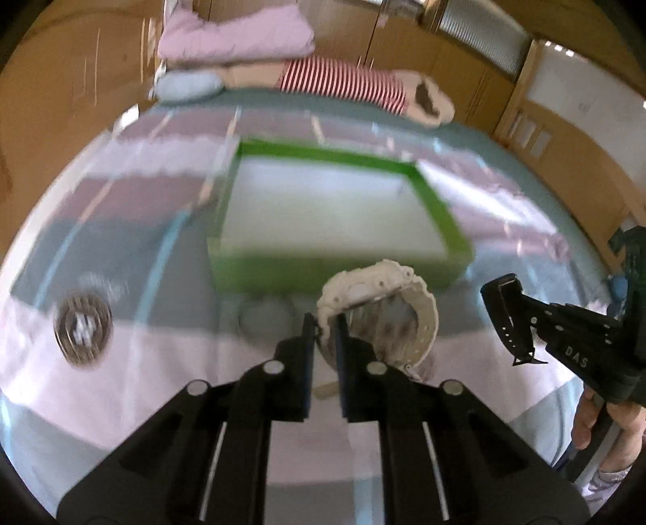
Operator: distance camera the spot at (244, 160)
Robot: Approximately 329 mm.
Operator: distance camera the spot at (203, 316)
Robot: Approximately 214 mm.
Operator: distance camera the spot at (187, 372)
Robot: Approximately 175 mm.
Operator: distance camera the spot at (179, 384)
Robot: Approximately 166 mm.
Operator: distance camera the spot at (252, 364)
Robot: Approximately 197 mm.
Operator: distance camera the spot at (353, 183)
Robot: Approximately 389 mm.
